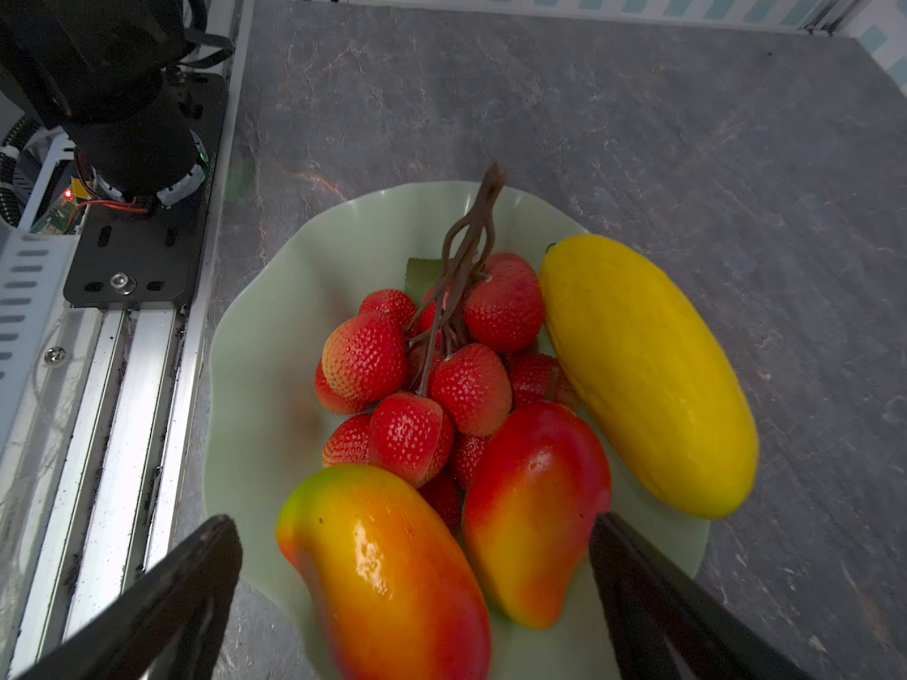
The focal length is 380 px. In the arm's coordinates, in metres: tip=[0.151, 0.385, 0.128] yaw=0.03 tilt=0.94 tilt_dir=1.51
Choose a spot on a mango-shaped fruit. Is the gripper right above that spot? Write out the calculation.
Mango-shaped fruit: at (368, 544)
Going straight down, the gripper lands at: (399, 538)
Offset right in the image ≈ -0.010 m
Offset up in the image ≈ -0.001 m
Image right, in the arm's axes = (cos(yaw), sin(yaw)) = (cos(0.03), sin(0.03)) = (1.000, 0.030)
Image up, in the arm's axes = (-sin(yaw), cos(yaw)) = (-0.030, 1.000)
Move = offset right * image right + offset up * image up = -0.010 * (1.000, 0.030) + (-0.001) * (-0.030, 1.000) = (-0.010, -0.001) m
Goal = tip + move = (0.151, 0.385) + (-0.010, -0.001) = (0.141, 0.384) m
Length of the move = sqrt((-0.010)^2 + (-0.001)^2) = 0.010 m
Lined up (within 0.02 m)? 0.010 < 0.02, so yes
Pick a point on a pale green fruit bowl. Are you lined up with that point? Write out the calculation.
Pale green fruit bowl: at (345, 256)
Going straight down, the gripper lands at: (399, 538)
Offset right in the image ≈ -0.028 m
Offset up in the image ≈ 0.132 m
Image right, in the arm's axes = (cos(yaw), sin(yaw)) = (cos(0.03), sin(0.03)) = (1.000, 0.030)
Image up, in the arm's axes = (-sin(yaw), cos(yaw)) = (-0.030, 1.000)
Move = offset right * image right + offset up * image up = -0.028 * (1.000, 0.030) + 0.132 * (-0.030, 1.000) = (-0.032, 0.131) m
Goal = tip + move = (0.151, 0.385) + (-0.032, 0.131) = (0.119, 0.516) m
Length of the move = sqrt((-0.032)^2 + 0.131^2) = 0.135 m
Lined up (within 0.02 m)? 0.135 >= 0.02, so no
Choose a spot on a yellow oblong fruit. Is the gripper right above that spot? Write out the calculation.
Yellow oblong fruit: at (644, 362)
Going straight down, the gripper lands at: (399, 538)
Offset right in the image ≈ 0.092 m
Offset up in the image ≈ 0.054 m
Image right, in the arm's axes = (cos(yaw), sin(yaw)) = (cos(0.03), sin(0.03)) = (1.000, 0.030)
Image up, in the arm's axes = (-sin(yaw), cos(yaw)) = (-0.030, 1.000)
Move = offset right * image right + offset up * image up = 0.092 * (1.000, 0.030) + 0.054 * (-0.030, 1.000) = (0.090, 0.057) m
Goal = tip + move = (0.151, 0.385) + (0.090, 0.057) = (0.241, 0.442) m
Length of the move = sqrt(0.090^2 + 0.057^2) = 0.107 m
Lined up (within 0.02 m)? 0.107 >= 0.02, so no
